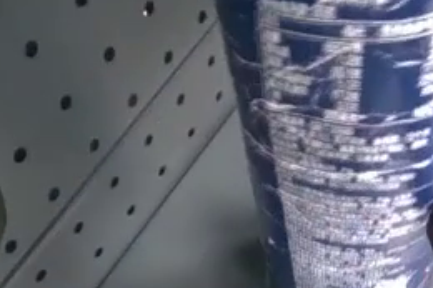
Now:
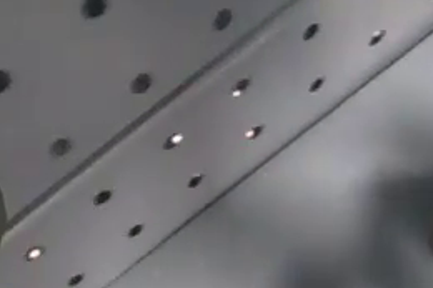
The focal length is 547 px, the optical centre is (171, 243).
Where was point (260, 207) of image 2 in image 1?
[143, 278]
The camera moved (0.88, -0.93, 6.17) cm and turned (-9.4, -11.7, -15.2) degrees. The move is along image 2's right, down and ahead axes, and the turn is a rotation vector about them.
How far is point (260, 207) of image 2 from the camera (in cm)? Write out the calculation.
In image 1: (143, 278)
Lens distortion: small
Without the rotation = (143, 278) rotated by (9.4, 11.7, 15.2) degrees = (258, 195)
Disparity in y = 195 - 207 = -12 px
Pixels from centre = 195 - 243 = -48 px
Depth = (focal length · move down - pixels from centre · move ahead) / disparity = (547 · (-0.93) - (-48) · 6.17) / (-12) = (-508.71 - (-296.16)) / (-12) = -212.55 / (-12) = 17.7 cm
